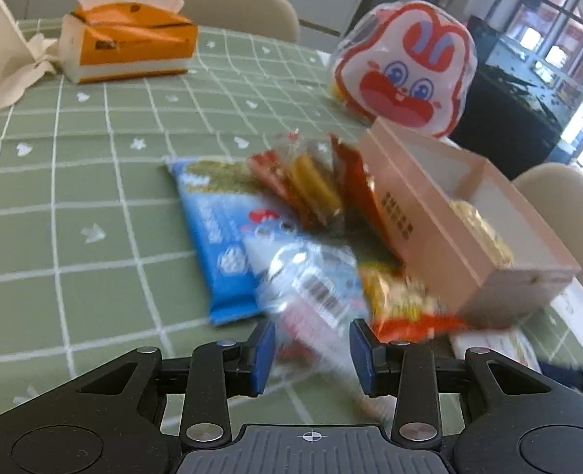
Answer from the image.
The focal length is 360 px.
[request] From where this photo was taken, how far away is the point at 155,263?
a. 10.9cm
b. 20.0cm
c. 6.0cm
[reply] b.
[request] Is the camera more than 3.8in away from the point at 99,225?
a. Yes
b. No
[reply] a.
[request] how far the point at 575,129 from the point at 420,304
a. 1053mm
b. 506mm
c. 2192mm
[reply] c.
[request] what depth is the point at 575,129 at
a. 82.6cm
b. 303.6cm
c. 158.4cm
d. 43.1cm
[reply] c.
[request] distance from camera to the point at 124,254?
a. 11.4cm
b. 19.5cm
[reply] b.
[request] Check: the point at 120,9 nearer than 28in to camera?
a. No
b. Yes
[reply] b.
